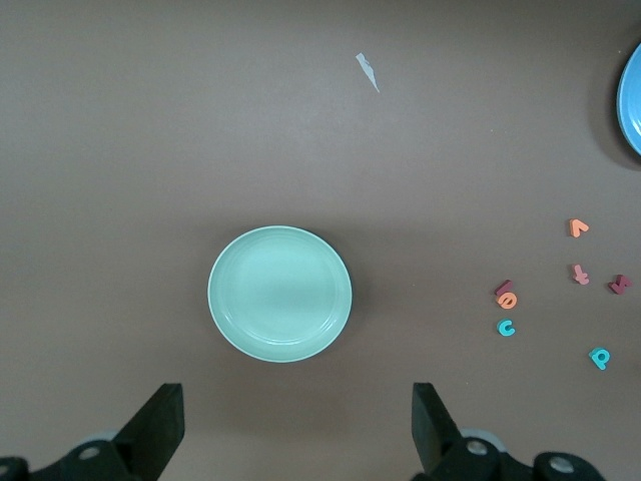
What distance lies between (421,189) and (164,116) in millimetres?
355

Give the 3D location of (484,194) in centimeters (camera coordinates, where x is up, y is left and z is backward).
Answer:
(6.9, -22.2, -53.4)

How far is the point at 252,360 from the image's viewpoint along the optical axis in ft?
1.892

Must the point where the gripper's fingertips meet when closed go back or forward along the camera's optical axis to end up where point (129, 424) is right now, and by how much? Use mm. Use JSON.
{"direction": "back", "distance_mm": 46}

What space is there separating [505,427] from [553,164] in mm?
405

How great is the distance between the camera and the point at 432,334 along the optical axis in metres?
0.572

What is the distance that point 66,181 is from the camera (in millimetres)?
522

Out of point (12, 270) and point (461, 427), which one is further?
point (461, 427)

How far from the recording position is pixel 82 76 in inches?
19.49

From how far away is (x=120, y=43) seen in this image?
1.601 feet

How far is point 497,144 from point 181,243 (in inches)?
17.81

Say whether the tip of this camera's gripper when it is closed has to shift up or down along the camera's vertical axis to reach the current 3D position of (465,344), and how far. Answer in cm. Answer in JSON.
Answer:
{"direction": "down", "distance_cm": 8.5}

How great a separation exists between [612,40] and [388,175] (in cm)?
33.2

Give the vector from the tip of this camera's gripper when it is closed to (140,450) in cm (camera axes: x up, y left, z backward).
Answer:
(0.0, 4.5, 4.8)

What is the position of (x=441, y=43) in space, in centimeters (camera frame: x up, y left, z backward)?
(25.8, -15.1, -49.4)

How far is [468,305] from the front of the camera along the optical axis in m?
0.564

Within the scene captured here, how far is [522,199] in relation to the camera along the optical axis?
536 millimetres

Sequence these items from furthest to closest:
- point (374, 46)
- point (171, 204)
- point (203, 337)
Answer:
point (203, 337)
point (171, 204)
point (374, 46)

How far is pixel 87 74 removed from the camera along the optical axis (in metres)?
0.495

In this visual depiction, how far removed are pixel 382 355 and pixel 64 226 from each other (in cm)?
48.7

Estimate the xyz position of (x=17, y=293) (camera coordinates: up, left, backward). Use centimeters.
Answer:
(-6.9, 43.9, -55.1)

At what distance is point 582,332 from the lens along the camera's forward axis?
22.65 inches

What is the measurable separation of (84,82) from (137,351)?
0.376 m

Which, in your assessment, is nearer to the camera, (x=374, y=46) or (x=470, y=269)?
(x=374, y=46)

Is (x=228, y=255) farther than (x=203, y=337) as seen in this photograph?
No

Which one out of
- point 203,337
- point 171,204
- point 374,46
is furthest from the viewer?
point 203,337

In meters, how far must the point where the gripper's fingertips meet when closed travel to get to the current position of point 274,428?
0.493
